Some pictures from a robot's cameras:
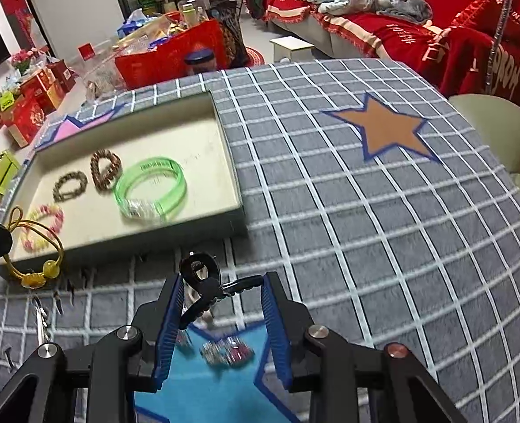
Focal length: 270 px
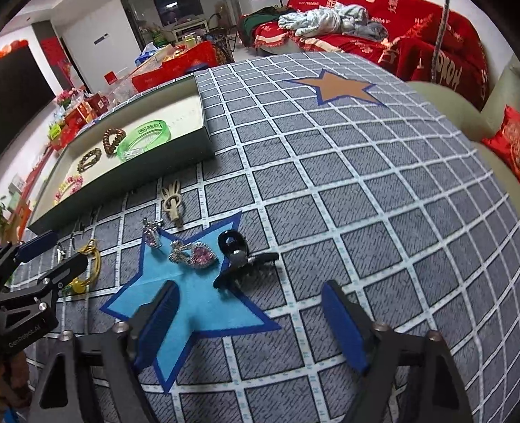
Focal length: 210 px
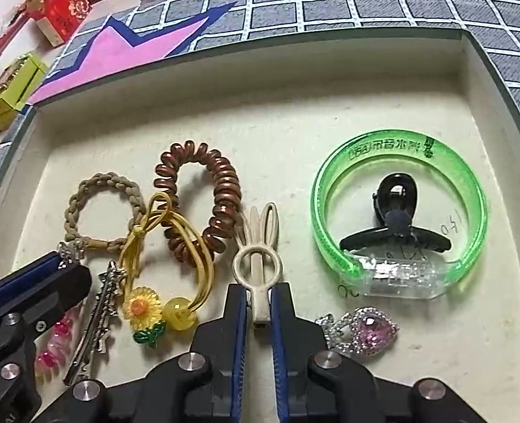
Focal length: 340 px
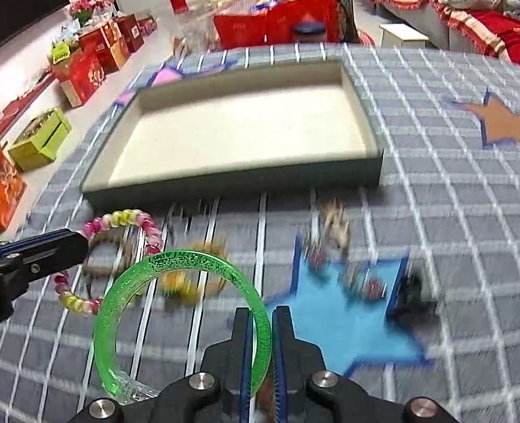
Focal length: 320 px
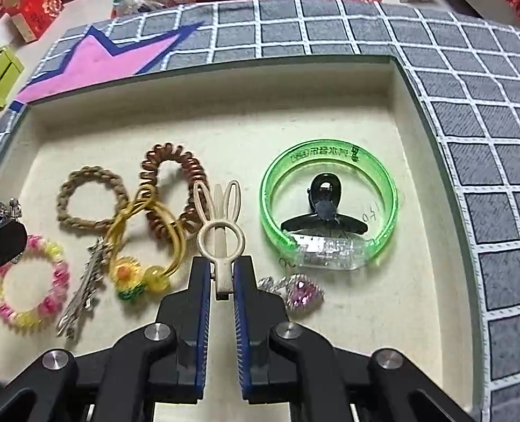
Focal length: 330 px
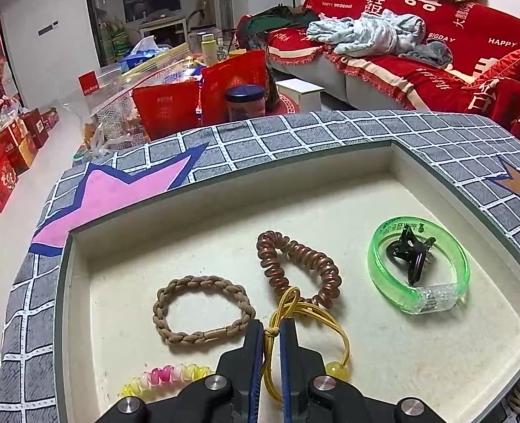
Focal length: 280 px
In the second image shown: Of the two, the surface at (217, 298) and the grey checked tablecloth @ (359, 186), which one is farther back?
The grey checked tablecloth @ (359, 186)

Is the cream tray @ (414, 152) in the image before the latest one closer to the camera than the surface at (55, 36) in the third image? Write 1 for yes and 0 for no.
1

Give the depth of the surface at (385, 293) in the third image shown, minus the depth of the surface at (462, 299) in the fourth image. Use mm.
-71 mm

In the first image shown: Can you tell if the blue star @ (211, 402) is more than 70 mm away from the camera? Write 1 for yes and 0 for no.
1

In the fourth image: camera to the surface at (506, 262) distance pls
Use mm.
200 mm

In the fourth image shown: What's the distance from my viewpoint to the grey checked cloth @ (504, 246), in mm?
209 mm

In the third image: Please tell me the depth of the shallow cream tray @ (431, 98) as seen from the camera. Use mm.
164 mm

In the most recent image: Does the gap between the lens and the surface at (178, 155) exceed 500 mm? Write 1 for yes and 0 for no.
0

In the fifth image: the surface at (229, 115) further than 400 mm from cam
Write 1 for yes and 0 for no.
0

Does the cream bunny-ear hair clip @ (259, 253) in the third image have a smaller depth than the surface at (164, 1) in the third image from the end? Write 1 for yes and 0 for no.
1

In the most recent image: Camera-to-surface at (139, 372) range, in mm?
130 mm

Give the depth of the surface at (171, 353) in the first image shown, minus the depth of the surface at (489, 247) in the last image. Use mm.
-78 mm

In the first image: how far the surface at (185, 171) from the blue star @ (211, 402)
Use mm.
222 mm

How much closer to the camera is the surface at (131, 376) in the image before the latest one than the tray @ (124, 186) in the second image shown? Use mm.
125 mm

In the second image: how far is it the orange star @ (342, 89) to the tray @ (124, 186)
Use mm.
316 mm

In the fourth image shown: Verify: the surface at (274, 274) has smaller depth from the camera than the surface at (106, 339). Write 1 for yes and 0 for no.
0

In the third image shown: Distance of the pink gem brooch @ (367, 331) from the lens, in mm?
112 mm

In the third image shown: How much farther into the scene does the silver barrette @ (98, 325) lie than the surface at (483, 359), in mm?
36 mm

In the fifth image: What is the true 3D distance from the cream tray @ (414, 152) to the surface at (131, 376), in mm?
182 mm

